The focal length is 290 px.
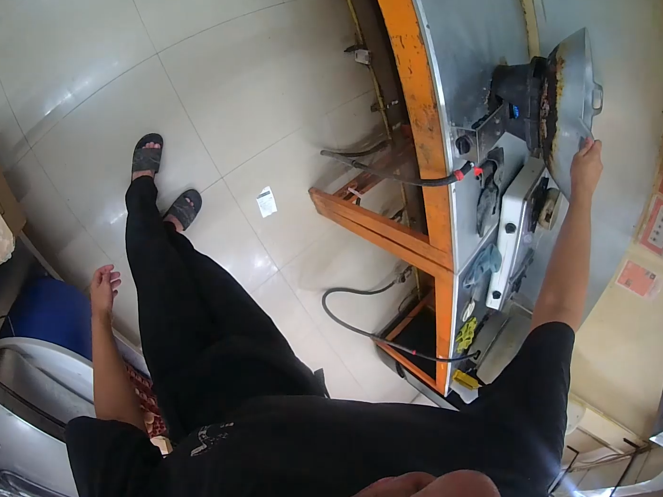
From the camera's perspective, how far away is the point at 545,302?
0.34m

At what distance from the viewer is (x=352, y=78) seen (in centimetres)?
131.4

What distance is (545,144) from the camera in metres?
0.57

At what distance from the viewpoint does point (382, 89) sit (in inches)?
57.03

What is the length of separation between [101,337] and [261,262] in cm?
104.2

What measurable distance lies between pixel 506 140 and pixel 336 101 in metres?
0.84

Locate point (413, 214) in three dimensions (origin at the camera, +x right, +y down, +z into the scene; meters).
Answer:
(0.588, -0.240, 2.031)

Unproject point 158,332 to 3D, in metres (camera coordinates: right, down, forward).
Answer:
(-0.335, 0.168, 0.484)

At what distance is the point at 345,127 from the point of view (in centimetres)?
140.7

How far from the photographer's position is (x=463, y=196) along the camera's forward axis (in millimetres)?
750

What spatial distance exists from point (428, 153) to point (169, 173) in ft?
3.00

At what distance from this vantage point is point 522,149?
0.96 metres

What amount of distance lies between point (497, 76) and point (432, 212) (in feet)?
1.67

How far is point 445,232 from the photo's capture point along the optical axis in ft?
2.73

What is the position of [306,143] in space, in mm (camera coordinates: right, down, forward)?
(-119, -497, 1325)

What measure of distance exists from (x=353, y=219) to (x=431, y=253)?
406mm

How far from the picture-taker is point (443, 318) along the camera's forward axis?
1163 millimetres
